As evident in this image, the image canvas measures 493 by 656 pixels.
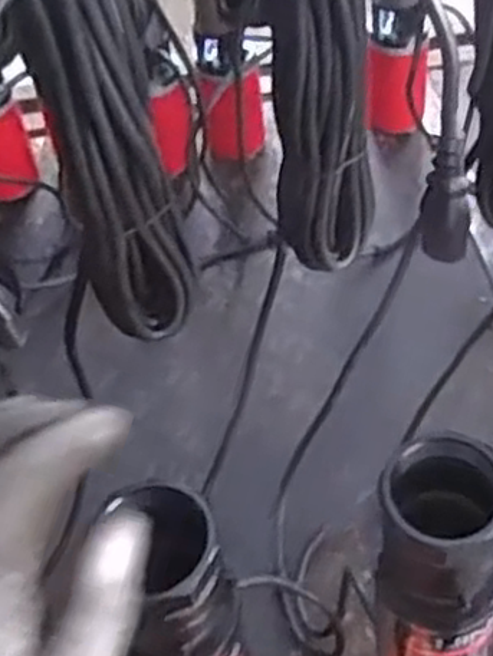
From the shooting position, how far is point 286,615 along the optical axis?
0.83 meters

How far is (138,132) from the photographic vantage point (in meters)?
0.49

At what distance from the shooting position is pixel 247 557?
0.92 meters

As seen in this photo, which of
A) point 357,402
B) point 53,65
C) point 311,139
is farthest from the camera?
point 357,402

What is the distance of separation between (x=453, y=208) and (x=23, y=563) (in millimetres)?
230

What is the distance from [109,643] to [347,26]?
0.986 ft

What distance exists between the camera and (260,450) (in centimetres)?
98.8

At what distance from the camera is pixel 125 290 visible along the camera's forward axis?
1.811 feet

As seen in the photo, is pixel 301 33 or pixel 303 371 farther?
pixel 303 371

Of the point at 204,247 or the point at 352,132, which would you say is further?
the point at 204,247

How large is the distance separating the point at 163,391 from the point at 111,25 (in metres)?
0.57

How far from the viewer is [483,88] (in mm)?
510

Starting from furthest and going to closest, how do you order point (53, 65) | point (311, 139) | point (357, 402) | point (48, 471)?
point (357, 402), point (311, 139), point (53, 65), point (48, 471)

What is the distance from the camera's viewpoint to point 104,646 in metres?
0.34

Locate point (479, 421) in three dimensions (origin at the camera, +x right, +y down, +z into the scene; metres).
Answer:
(0.224, 0.089, 0.905)

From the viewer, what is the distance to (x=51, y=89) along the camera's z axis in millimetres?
462

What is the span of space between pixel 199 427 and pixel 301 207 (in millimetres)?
456

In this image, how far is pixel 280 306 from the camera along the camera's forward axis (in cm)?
102.9

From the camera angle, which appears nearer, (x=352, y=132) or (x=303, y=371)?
(x=352, y=132)

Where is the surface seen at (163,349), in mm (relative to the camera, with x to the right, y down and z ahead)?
(-87, 21, 1013)

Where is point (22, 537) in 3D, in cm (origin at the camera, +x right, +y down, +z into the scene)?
(-7.4, 6.9, 33.5)

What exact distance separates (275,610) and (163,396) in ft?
0.79

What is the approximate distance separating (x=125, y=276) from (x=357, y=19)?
0.20m
